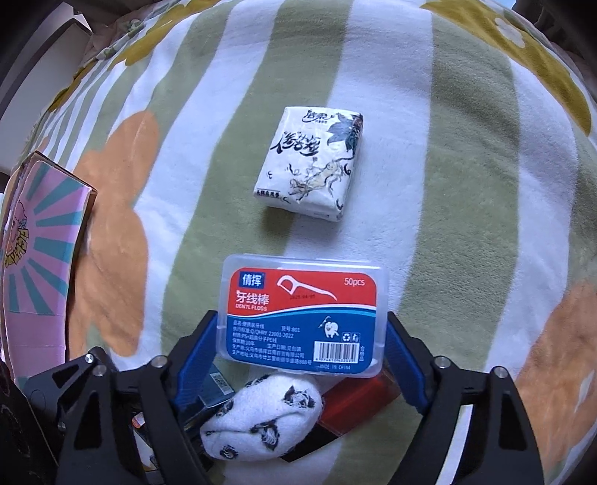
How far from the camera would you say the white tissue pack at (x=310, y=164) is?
Looking through the camera, the white tissue pack at (x=310, y=164) is about 114 millimetres away.
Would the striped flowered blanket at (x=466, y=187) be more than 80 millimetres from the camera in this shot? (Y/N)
Y
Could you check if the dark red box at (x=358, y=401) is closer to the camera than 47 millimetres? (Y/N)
N
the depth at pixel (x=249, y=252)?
In camera coordinates, pixel (x=249, y=252) has a depth of 137 millimetres.
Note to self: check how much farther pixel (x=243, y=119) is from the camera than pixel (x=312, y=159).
The range offset of pixel (x=243, y=119) beyond pixel (x=312, y=159) is 36 millimetres.
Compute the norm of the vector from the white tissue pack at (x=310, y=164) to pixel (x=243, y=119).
The real-world distance between the white tissue pack at (x=310, y=164) and pixel (x=243, y=119) is approximately 83 millimetres.
